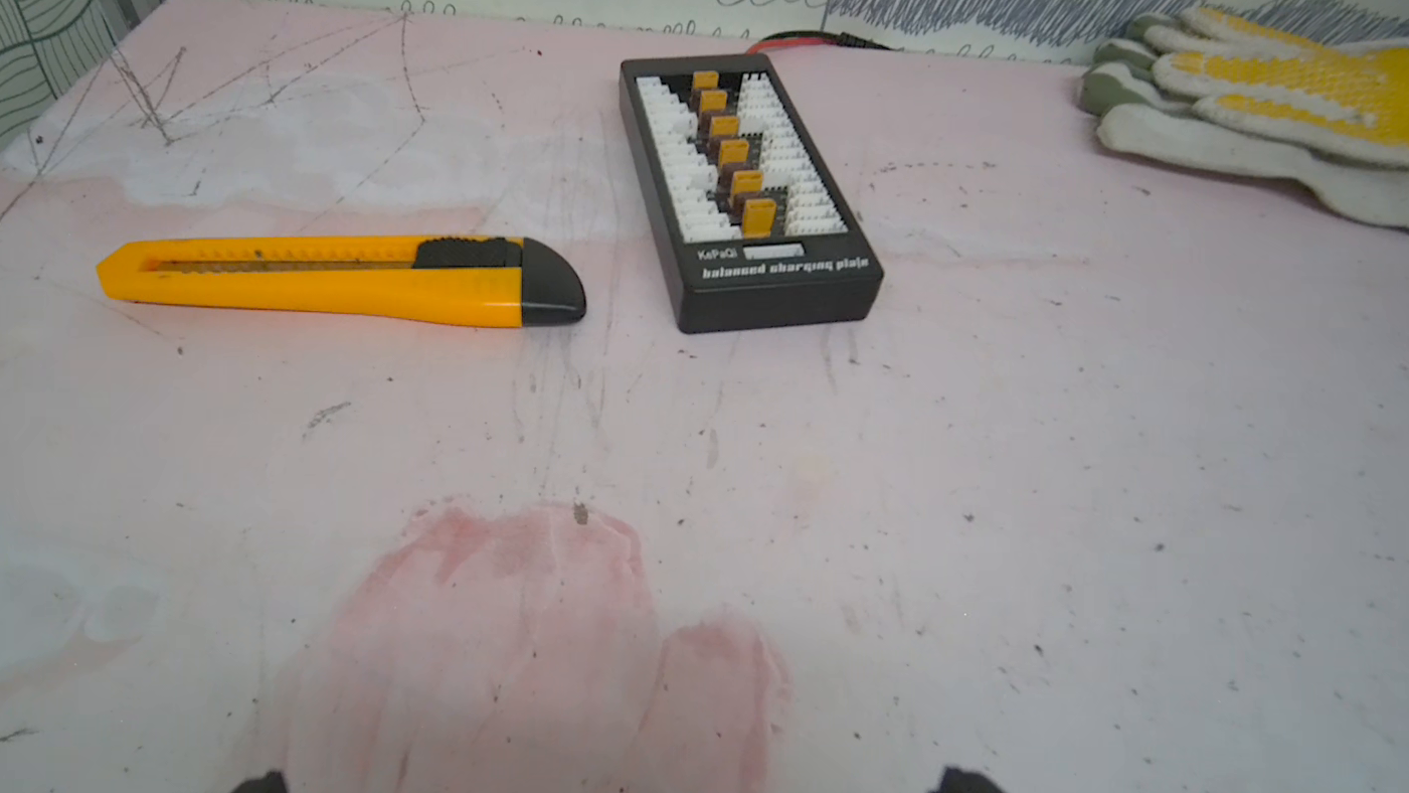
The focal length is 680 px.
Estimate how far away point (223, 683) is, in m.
0.16
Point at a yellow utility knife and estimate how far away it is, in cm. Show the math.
Pixel: (455, 279)
Endpoints: (97, 270), (581, 284)
Apparent size = √((581 − 97)² + (284 − 270)²) = 484 px
Real size ≈ 16.2 cm
Depth = focal length × real size / apparent size = 680 × 16.2 / 484 = 22.8 cm
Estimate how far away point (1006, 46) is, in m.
0.40
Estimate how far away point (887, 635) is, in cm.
17.1
